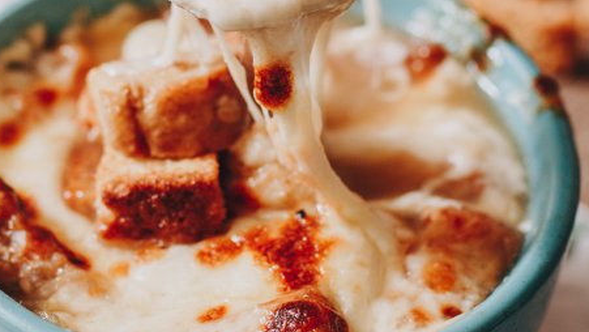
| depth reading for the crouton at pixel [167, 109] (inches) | 12.0 |
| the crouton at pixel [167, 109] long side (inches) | 1.2 |
